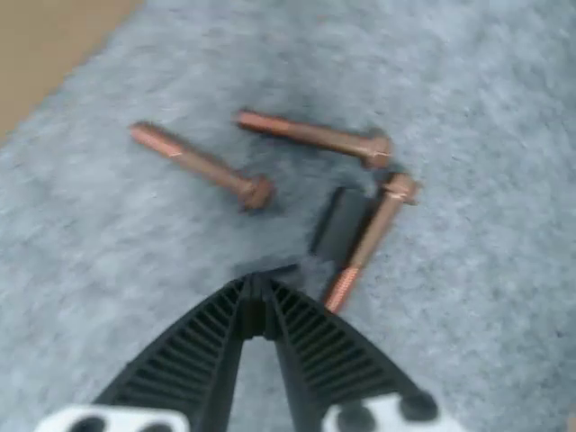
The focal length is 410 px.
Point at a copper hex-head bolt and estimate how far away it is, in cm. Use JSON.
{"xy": [402, 188], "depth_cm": 18.5}
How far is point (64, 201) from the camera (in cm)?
20.0
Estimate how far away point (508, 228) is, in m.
0.200
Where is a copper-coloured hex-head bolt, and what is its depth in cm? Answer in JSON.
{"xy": [255, 191], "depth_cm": 18.4}
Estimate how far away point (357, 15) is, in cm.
20.6
